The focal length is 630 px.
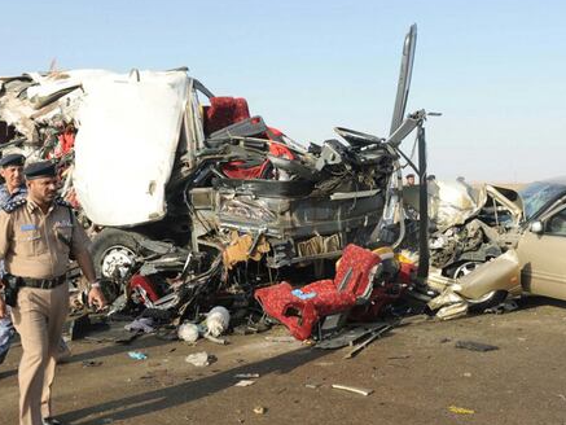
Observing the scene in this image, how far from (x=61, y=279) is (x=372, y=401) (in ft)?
7.76

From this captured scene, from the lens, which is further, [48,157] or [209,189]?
[48,157]

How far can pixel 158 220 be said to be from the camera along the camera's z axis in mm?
8012

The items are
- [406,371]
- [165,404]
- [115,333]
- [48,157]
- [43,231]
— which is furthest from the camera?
[48,157]

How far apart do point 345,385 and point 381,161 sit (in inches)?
131

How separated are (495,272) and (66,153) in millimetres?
6320

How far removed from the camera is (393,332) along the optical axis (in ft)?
21.9

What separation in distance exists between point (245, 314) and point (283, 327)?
0.45m

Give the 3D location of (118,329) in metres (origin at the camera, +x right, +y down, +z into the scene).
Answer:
(-1.76, 1.25, 6.61)

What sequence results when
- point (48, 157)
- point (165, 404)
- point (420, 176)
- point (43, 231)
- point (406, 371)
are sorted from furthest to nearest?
point (48, 157), point (420, 176), point (406, 371), point (165, 404), point (43, 231)

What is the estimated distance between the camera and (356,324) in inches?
272

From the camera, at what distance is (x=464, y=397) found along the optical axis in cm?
475

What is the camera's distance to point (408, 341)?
632cm

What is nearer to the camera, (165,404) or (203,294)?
(165,404)

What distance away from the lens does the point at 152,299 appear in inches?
279

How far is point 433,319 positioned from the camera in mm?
7243

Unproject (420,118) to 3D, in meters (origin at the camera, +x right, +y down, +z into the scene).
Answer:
(1.62, -1.12, 7.60)

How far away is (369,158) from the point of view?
731 centimetres

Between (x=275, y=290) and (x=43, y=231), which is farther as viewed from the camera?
(x=275, y=290)

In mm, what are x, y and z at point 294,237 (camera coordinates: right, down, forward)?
(119, 277, 6971)

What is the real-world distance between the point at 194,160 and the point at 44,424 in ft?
14.7

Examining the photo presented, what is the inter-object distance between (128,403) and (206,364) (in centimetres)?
110

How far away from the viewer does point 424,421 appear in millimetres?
4255
